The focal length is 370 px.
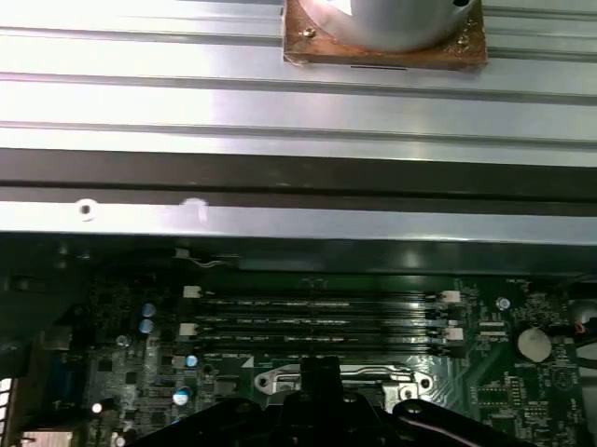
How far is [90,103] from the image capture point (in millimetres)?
272

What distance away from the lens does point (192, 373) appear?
214mm

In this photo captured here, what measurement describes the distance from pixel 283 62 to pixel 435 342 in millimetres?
227

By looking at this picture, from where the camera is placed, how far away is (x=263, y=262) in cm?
20.9

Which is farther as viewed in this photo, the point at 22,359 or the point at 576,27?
the point at 576,27

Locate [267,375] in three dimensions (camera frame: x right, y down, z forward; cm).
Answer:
(-1.8, 8.6, 21.5)

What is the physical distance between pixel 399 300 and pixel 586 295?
13.7 centimetres

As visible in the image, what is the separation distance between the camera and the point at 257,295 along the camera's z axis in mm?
225

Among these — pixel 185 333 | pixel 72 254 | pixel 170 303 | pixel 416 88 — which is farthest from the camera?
pixel 416 88

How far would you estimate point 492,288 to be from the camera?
0.234m

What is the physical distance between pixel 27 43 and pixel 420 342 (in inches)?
14.05

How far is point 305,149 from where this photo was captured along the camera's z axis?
27.2 centimetres

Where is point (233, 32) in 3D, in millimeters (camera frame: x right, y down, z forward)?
(-50, -156, 291)

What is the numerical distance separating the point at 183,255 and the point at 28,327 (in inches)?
2.77

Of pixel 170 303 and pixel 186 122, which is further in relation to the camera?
pixel 186 122

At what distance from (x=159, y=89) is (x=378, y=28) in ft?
0.548

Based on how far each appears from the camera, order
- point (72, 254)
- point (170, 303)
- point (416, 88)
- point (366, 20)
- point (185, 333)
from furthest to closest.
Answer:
point (416, 88) → point (366, 20) → point (170, 303) → point (185, 333) → point (72, 254)

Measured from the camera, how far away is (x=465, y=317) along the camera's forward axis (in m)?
0.229

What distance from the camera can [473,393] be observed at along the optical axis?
0.716 ft

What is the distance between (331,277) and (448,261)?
0.072m

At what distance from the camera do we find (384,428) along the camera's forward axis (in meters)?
0.094

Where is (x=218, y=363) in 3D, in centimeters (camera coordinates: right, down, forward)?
(-4.6, 7.9, 21.6)

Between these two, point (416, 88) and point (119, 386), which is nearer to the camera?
point (119, 386)
